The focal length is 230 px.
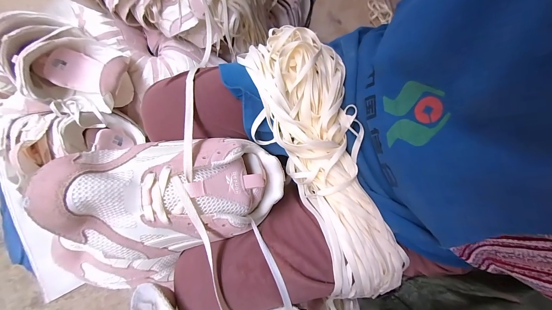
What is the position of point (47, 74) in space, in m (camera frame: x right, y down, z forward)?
(-0.495, -0.174, 0.506)

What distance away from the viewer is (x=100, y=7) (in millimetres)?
613

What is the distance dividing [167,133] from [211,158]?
0.249ft

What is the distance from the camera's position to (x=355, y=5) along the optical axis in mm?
874

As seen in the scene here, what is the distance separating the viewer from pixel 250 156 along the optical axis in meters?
0.30

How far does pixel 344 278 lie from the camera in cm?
27.5

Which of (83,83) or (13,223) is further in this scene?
(13,223)

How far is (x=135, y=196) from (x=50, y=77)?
0.50 metres

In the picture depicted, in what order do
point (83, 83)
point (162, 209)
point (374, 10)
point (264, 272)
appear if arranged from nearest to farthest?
point (162, 209) < point (264, 272) < point (83, 83) < point (374, 10)

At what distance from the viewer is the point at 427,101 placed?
0.734ft

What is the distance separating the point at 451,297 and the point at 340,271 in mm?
391

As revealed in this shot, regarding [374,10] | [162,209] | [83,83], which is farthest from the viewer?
[374,10]

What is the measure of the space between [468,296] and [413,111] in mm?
466

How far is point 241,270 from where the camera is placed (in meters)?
0.24

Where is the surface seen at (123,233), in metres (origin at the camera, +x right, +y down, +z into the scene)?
(-0.154, 0.080, 0.235)

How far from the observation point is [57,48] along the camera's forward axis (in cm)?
52.0

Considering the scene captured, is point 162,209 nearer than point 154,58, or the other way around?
point 162,209

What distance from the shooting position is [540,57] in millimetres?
132

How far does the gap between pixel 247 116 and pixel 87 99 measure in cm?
47.7

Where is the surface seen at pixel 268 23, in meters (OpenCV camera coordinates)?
(-0.021, -0.389, 0.691)

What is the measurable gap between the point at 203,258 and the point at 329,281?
14.9 centimetres

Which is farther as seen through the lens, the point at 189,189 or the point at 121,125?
the point at 121,125

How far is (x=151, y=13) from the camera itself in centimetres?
54.7
